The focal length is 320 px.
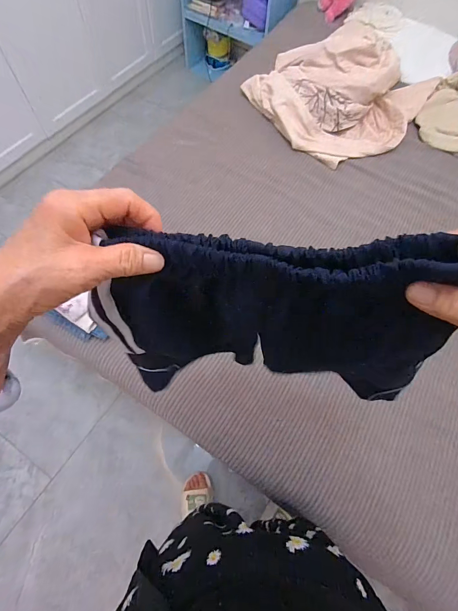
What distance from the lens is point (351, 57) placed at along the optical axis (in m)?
1.080

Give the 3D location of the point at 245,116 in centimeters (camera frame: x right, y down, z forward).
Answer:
(6.6, -75.0, 126.3)

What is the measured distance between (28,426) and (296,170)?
132.9 cm

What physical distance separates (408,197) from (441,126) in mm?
327

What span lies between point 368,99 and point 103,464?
1629 millimetres

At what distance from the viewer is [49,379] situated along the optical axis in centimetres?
122.7

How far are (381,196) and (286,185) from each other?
0.341 m

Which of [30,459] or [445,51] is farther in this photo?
[445,51]

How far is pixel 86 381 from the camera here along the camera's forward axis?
123.2 cm

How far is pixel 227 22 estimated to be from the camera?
1.817m

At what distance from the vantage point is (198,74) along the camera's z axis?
6.885 feet

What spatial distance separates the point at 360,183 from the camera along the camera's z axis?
3.820 feet

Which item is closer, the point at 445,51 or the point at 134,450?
the point at 134,450

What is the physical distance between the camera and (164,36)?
1983 mm

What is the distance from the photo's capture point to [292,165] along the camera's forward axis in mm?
1137

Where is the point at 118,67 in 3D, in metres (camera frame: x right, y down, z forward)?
(-0.640, -1.382, 1.848)

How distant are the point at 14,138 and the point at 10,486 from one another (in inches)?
60.89

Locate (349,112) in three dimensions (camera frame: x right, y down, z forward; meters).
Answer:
(0.426, -0.681, 1.126)

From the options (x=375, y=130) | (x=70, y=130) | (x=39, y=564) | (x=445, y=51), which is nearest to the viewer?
(x=39, y=564)

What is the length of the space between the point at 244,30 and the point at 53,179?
137.7cm

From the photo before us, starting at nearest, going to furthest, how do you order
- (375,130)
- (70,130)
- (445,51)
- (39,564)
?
(39,564)
(375,130)
(445,51)
(70,130)

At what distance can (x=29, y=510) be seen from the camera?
1.063 m
